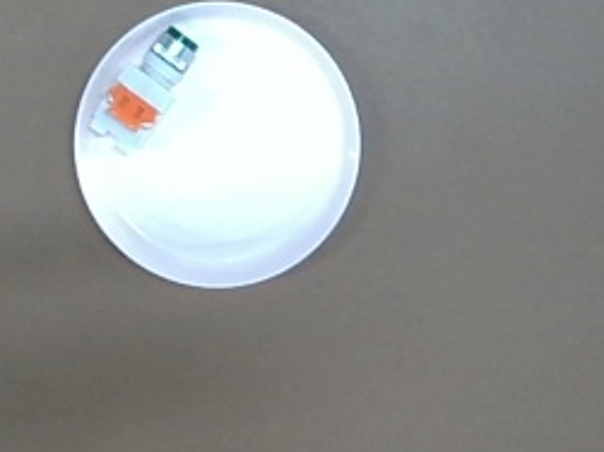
### I'm curious how wide the pink plate @ x=256, y=179 is. Give it in mm. Tell me briefly.
The real width of the pink plate @ x=256, y=179 is roughly 186 millimetres.

### In this picture, how far from the camera is the pink plate @ x=256, y=179? Give it in mm. Tell me briefly.
From the viewpoint of this photo, the pink plate @ x=256, y=179 is 616 millimetres away.

